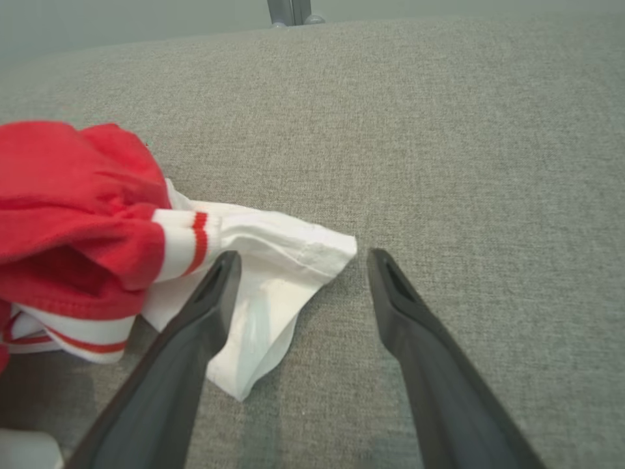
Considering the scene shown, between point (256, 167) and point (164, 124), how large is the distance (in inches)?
3.04

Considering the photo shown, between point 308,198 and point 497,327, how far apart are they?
96 mm

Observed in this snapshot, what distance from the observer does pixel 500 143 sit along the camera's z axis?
6.76 inches

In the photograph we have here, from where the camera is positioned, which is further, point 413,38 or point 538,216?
point 413,38

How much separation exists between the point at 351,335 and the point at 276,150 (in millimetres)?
106

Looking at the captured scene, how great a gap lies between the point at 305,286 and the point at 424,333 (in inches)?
2.32

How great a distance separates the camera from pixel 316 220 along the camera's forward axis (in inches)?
5.97

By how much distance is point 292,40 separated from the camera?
0.25 meters

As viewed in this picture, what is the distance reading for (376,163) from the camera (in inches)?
6.65

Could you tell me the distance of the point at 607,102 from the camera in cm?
18.5

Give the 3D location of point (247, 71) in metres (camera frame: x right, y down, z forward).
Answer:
(-0.047, -0.117, 0.225)

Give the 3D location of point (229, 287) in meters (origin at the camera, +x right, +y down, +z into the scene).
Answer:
(-0.025, 0.016, 0.094)

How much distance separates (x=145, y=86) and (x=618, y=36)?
33.9 centimetres

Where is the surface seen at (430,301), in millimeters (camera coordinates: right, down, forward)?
(47, 27, 131)

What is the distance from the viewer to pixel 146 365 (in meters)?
0.07

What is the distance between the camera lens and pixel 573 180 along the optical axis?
0.515ft

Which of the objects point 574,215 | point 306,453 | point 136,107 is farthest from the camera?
point 136,107

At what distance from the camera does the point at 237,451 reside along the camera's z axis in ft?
0.36

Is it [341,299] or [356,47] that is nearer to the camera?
[341,299]

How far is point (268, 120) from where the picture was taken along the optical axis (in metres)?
0.19

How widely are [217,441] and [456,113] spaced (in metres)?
0.20

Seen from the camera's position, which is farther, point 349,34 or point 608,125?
point 349,34

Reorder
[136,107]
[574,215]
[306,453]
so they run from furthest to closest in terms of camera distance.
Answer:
1. [136,107]
2. [574,215]
3. [306,453]
